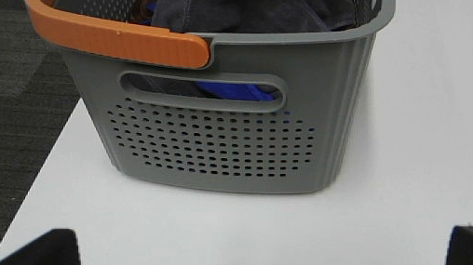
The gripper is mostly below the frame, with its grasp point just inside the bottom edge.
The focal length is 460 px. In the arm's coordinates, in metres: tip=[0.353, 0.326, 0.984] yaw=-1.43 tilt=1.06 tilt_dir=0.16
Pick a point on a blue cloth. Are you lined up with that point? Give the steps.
Blue cloth: pixel (236, 90)
Spot straight below the gripper: below the image
Error right in the image ~ -0.026 m
Error up in the image ~ 0.272 m
Image right, in the arm's axes = (cos(yaw), sin(yaw)) = (cos(-1.43), sin(-1.43)) = (0.140, -0.990)
Image up, in the arm's axes = (-sin(yaw), cos(yaw)) = (0.990, 0.140)
Move = error right * image right + error up * image up = -0.026 * (0.140, -0.990) + 0.272 * (0.990, 0.140) = (0.266, 0.064) m
New position = tip + move = (0.353, 0.326) + (0.266, 0.064) = (0.619, 0.390) m
Length of the move = sqrt(0.266**2 + 0.064**2) = 0.274 m
Lined up (within 0.02 m)? 0.274 >= 0.02, so no
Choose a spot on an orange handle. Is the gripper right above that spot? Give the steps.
Orange handle: pixel (115, 34)
Spot straight below the gripper: below the image
Error right in the image ~ -0.095 m
Error up in the image ~ 0.187 m
Image right, in the arm's axes = (cos(yaw), sin(yaw)) = (cos(-1.43), sin(-1.43)) = (0.140, -0.990)
Image up, in the arm's axes = (-sin(yaw), cos(yaw)) = (0.990, 0.140)
Move = error right * image right + error up * image up = -0.095 * (0.140, -0.990) + 0.187 * (0.990, 0.140) = (0.172, 0.120) m
New position = tip + move = (0.353, 0.326) + (0.172, 0.120) = (0.525, 0.446) m
Length of the move = sqrt(0.172**2 + 0.120**2) = 0.210 m
Lined up (within 0.02 m)? 0.210 >= 0.02, so no
